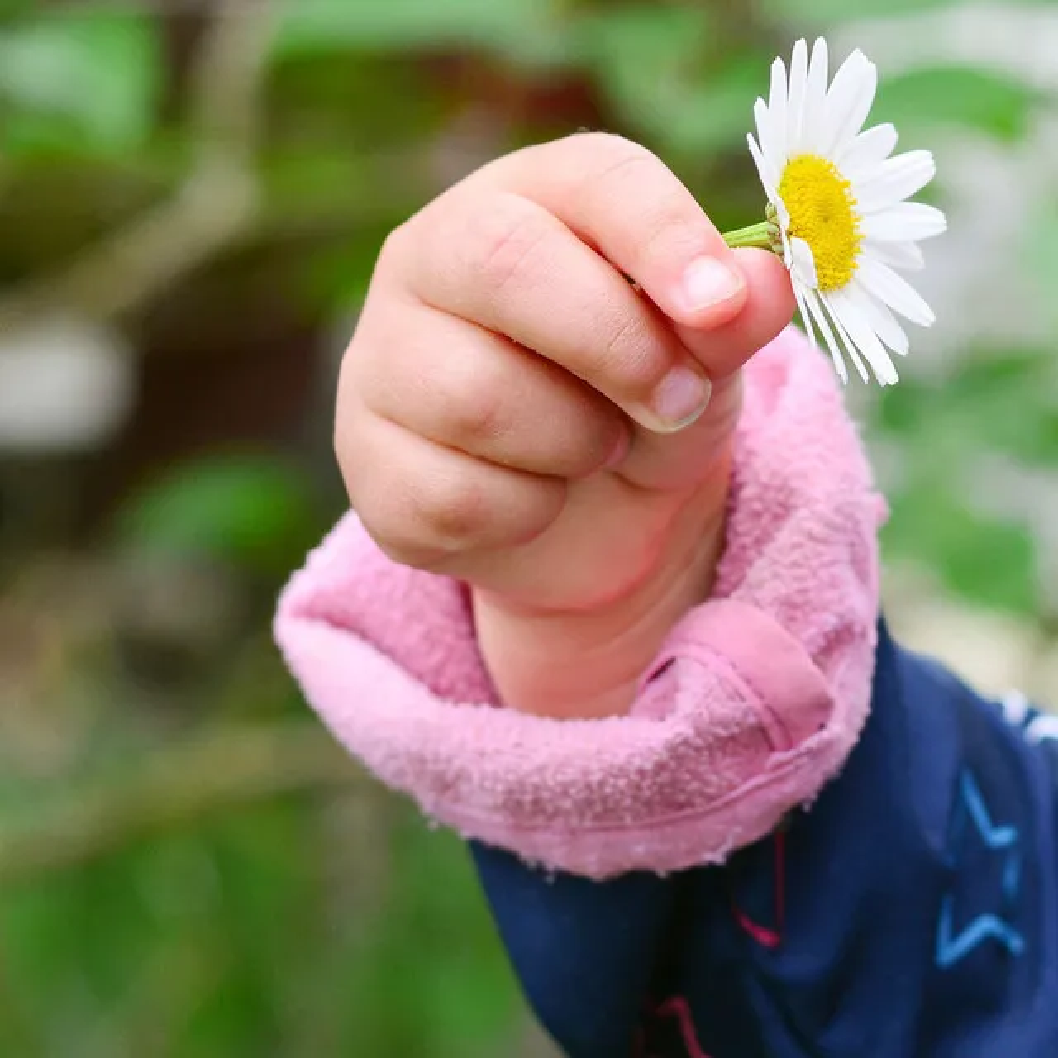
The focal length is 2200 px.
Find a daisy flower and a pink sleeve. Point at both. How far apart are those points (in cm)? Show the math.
Daisy flower: pixel (842, 209), depth ≈ 28.7 cm
Pink sleeve: pixel (693, 701), depth ≈ 36.4 cm
Gap across the image ≈ 7.2 cm
Depth gap = 36.4 − 28.7 = 7.7 cm
Distance = √(gap across the image² + depth gap²) = √(7.2² + 7.7²) = 10.5 cm
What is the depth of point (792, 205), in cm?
28.1
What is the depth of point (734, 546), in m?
0.383
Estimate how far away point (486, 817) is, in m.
0.381
